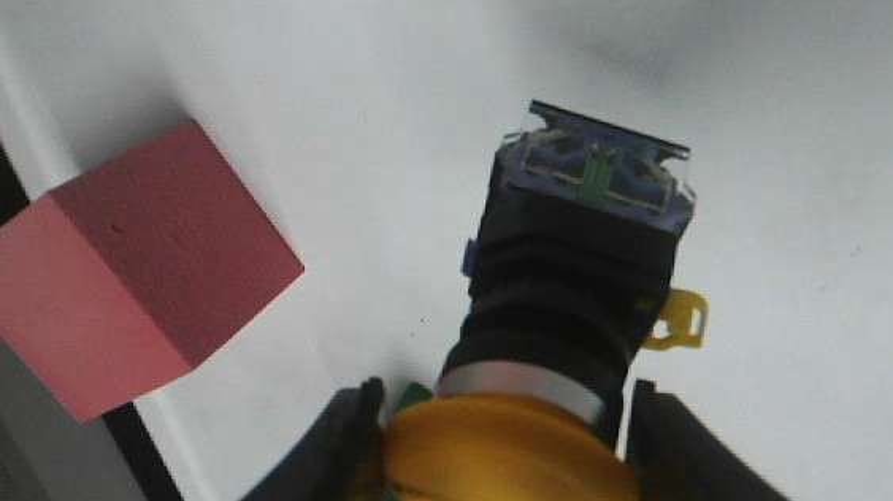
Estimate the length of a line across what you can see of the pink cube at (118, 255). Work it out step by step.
Real span ≈ 5.7 cm
Endpoints: (66, 184), (199, 364)
Span in the image = √((199 - 66)² + (364 - 184)²) = 224 px
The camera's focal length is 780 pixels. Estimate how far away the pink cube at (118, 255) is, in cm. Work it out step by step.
Depth = focal length · real span / span in the image = 780 · 5.7 / 224 = 19.8 cm
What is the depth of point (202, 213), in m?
0.233
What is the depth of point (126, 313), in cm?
21.0
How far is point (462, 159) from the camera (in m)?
0.223
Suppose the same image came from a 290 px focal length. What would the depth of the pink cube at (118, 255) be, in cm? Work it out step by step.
Depth = focal length · real span / span in the image = 290 · 5.7 / 224 = 7.4 cm
